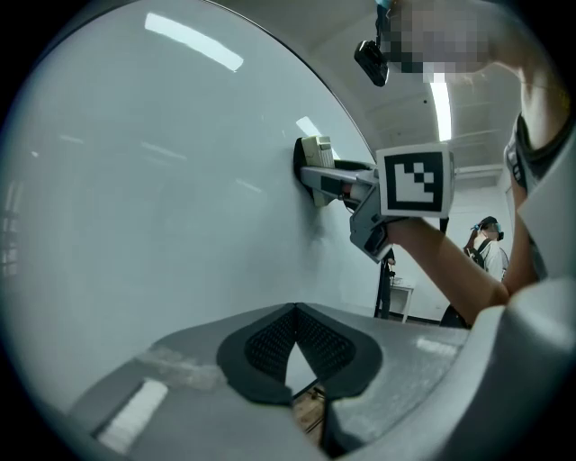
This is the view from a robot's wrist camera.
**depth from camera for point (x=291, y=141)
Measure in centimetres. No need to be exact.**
Around 22 cm

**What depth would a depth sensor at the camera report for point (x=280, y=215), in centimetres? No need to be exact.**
Around 19 cm

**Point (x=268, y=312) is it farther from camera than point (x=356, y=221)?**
Nope

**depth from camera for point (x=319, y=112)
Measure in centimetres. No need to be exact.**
Around 30 cm

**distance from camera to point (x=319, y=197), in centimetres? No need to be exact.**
Around 22 cm

